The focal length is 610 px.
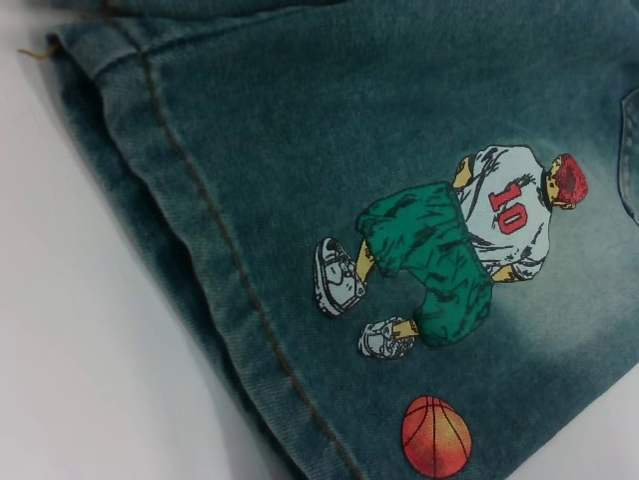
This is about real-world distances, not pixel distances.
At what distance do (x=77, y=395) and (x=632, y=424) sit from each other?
0.251m

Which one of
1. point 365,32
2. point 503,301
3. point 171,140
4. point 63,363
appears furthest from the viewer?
point 503,301

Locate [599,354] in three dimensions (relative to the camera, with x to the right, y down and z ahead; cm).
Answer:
(12.6, 4.9, 27.0)

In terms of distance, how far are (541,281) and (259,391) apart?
14.8 centimetres

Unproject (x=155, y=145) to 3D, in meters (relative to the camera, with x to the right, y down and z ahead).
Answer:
(-0.043, -0.027, 0.166)

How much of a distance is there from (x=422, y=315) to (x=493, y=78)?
117 millimetres

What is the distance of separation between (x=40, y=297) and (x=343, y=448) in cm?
9.7

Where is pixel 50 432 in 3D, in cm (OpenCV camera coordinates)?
(-6.0, 4.3, 14.1)

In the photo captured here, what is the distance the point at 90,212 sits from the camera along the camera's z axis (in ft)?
0.512

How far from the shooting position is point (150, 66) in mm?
164

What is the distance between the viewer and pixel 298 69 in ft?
0.653

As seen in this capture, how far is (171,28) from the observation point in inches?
6.60

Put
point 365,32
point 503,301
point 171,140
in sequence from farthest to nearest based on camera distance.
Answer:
point 503,301, point 365,32, point 171,140

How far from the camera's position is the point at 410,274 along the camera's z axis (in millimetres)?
218

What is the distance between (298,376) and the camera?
0.594ft

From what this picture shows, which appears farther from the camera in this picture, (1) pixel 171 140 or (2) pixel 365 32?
(2) pixel 365 32

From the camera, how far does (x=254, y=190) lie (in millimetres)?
184

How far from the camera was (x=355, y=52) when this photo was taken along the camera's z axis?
0.690ft

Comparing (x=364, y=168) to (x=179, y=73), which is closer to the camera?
(x=179, y=73)

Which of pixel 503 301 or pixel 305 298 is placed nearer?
pixel 305 298

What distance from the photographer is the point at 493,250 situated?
251 mm

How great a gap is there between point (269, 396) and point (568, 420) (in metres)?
0.139

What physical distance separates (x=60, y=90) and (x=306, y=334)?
0.096 meters
